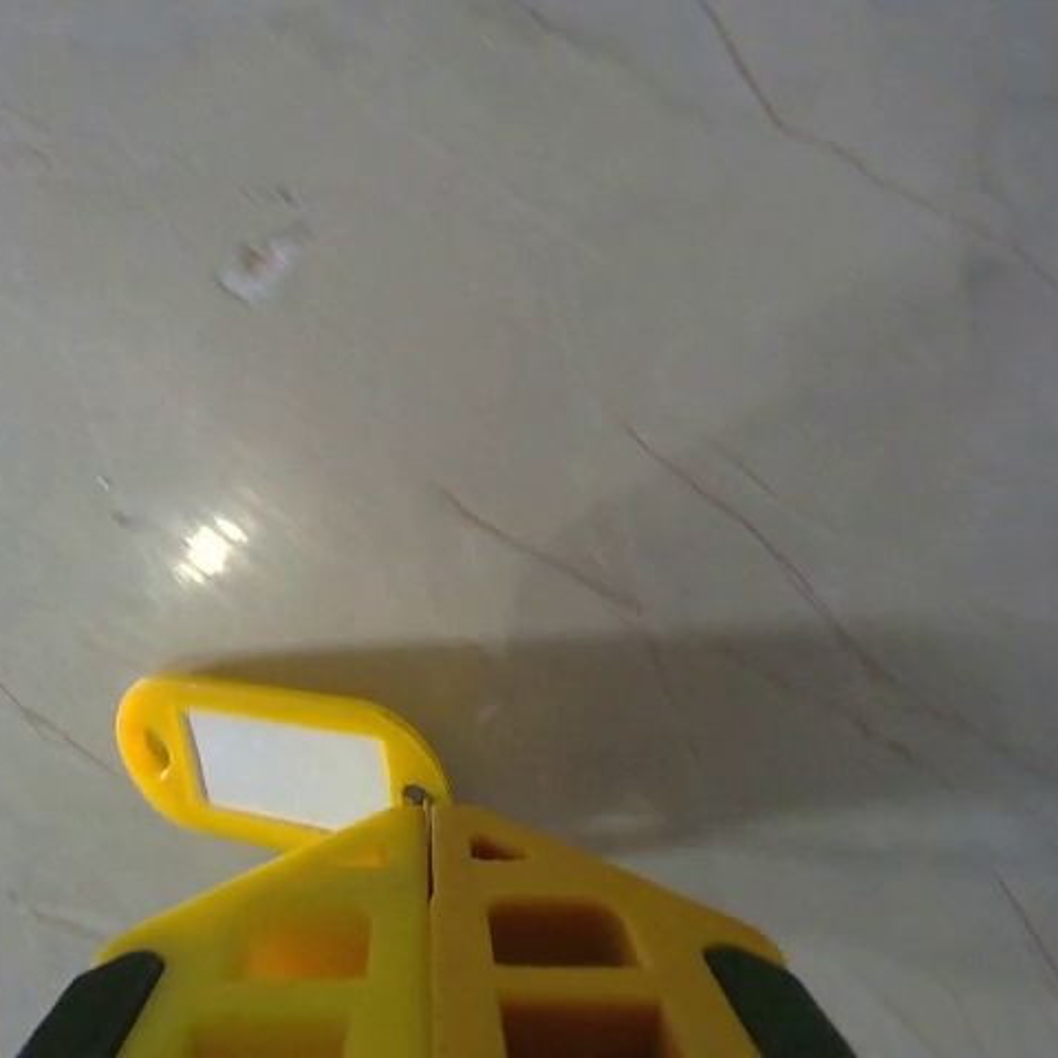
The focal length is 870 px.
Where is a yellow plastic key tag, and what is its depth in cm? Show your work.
Pixel: (261, 765)
Opposite edges: (120, 745), (445, 791)
Apparent size = √((445 − 120)² + (791 − 745)²) = 328 px
Actual size ≈ 4.4 cm
Distance = focal length × actual size ÷ apparent size = 870 × 4.4 ÷ 328 = 11.7 cm
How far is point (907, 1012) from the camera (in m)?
0.103
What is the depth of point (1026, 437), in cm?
8.4
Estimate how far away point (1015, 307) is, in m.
0.081
